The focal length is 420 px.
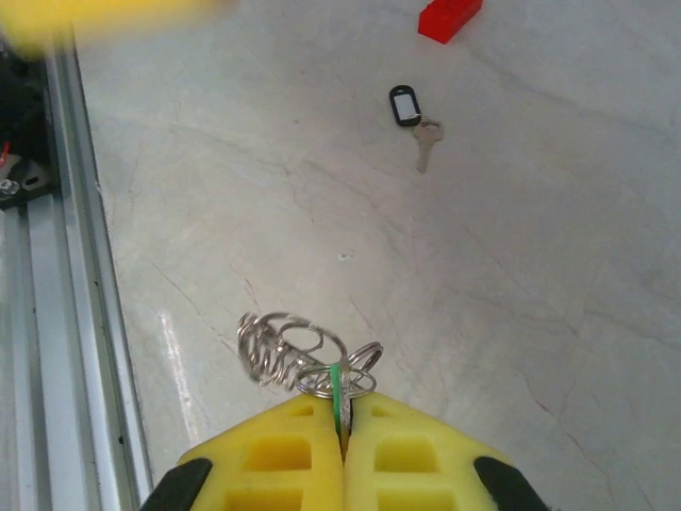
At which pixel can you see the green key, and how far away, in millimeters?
(337, 393), 84 millimeters

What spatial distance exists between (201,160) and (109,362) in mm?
174

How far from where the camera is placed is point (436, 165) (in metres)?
0.33

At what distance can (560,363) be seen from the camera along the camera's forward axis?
0.26m

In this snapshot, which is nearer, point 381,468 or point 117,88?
point 381,468

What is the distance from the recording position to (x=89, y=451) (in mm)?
263

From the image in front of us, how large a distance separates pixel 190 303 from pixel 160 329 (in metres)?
0.03

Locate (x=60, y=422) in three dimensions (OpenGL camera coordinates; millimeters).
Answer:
(-181, -108, -272)

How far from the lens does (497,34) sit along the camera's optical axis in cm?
38.9

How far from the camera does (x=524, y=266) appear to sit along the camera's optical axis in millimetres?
290

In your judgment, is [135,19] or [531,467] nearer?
[531,467]

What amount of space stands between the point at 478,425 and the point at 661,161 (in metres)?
0.25

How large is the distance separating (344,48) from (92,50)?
0.863ft

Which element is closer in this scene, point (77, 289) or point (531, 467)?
point (531, 467)

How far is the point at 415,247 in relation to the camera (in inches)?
11.93

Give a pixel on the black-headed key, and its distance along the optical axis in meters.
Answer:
(410,112), 0.352 meters

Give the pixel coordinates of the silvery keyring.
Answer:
(289,347)

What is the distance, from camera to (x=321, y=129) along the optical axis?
1.173ft

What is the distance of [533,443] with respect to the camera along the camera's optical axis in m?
0.24

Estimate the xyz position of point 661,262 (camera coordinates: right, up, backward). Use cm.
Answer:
(22.2, -0.4, -28.3)
